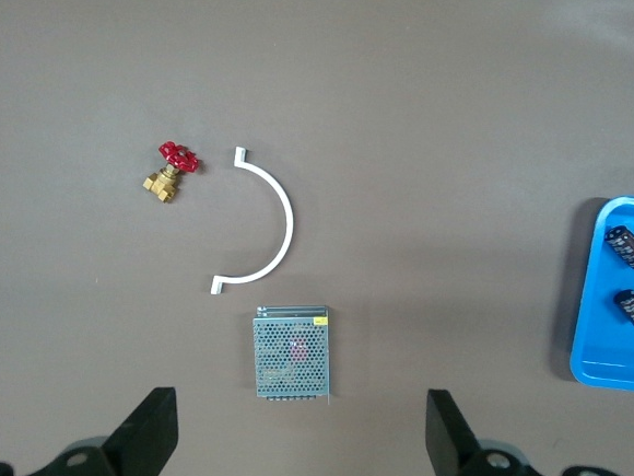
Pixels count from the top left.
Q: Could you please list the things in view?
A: Brass valve, white curved piece, perforated metal box, blue tray with black items, gripper fingers
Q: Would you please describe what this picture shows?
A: A brass valve with a red handle, a white curved piece and a perforated metal box lie on a plain grey surface, with a blue tray holding black items at the right edge and dark gripper parts at the bottom.
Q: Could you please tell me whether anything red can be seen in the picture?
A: Yes, there is.
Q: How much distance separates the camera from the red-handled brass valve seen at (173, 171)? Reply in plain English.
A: About 0.56 m from the camera.
